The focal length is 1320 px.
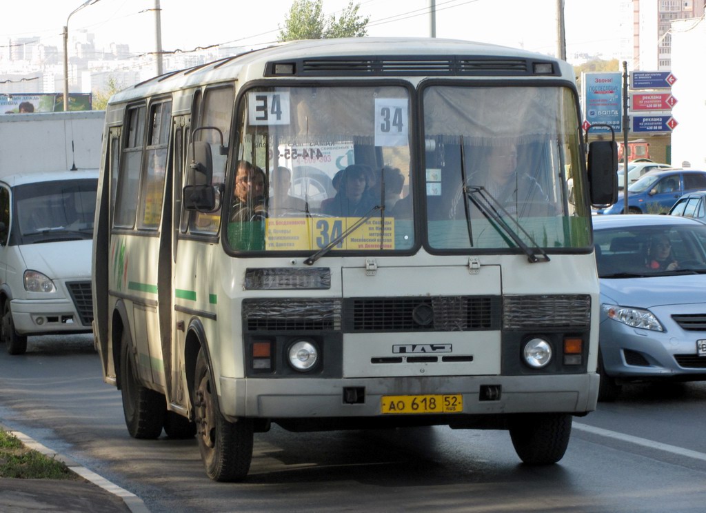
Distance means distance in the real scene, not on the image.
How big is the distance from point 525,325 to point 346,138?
140 cm

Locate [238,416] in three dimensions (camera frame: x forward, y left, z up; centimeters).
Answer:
(711, 62, -86)

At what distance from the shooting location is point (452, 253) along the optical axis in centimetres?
715

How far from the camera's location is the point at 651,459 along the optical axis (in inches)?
328

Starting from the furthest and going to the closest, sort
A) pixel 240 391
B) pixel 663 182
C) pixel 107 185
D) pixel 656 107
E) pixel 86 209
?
pixel 656 107 > pixel 663 182 > pixel 86 209 > pixel 107 185 > pixel 240 391

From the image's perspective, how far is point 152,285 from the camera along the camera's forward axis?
862cm

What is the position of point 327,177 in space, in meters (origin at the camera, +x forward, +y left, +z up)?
(7.11, 0.14, 0.42)

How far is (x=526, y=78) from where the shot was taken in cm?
734

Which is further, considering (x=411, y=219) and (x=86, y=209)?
(x=86, y=209)

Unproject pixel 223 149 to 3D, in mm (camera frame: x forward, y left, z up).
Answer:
(7262, 710, 589)

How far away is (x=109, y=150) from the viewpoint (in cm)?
1040

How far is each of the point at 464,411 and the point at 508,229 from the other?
3.32ft

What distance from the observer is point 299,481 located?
308 inches

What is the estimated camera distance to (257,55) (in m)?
7.46

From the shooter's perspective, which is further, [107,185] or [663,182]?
[663,182]

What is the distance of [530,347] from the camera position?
7191mm

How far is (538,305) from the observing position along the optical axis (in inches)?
283

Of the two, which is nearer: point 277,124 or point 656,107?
point 277,124

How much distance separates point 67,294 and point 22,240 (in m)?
1.05

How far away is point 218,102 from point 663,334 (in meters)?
4.78

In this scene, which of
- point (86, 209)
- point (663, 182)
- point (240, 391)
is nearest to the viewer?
point (240, 391)

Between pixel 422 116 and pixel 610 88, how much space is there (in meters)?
48.4

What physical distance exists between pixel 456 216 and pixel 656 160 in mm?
73283
